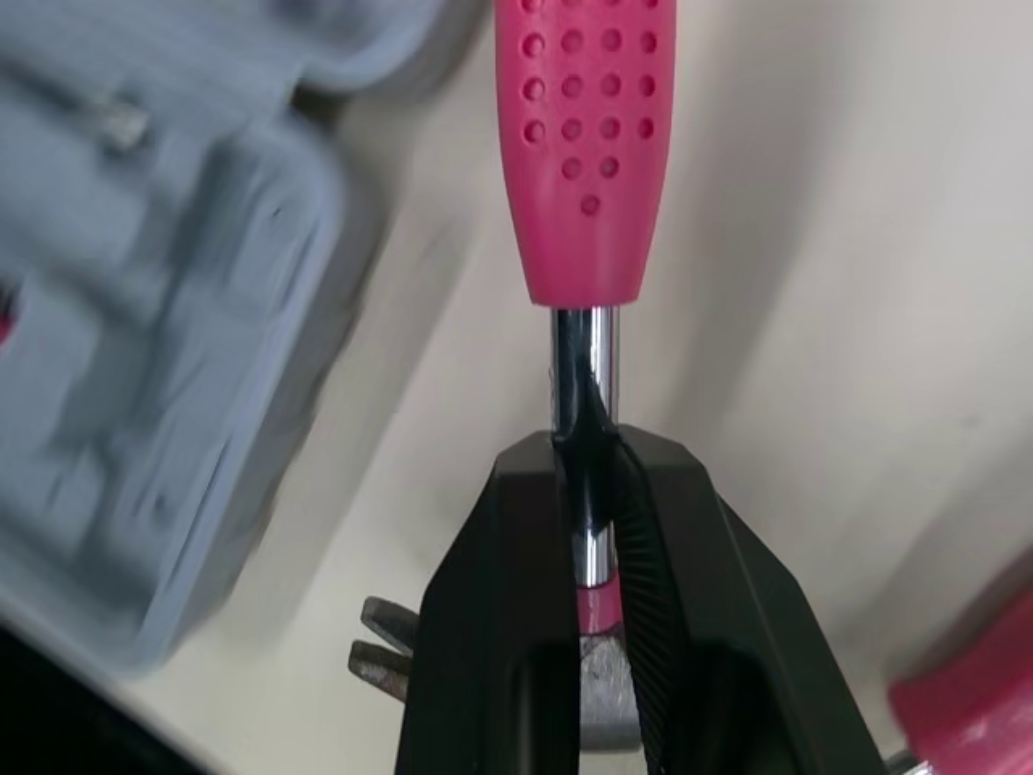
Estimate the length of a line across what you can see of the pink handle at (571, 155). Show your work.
Actual span: about 2.1 cm
Edge pixels: (502, 155), (667, 155)
Span in pixels = 667 - 502 = 165 px
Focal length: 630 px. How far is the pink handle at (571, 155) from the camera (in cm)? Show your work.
Depth = focal length * actual span / span in pixels = 630 * 2.1 / 165 = 8.0 cm
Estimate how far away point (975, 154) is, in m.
0.099
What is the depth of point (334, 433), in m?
0.135
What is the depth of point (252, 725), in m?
0.153
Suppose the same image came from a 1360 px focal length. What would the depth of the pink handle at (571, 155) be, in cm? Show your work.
Depth = focal length * actual span / span in pixels = 1360 * 2.1 / 165 = 17.3 cm
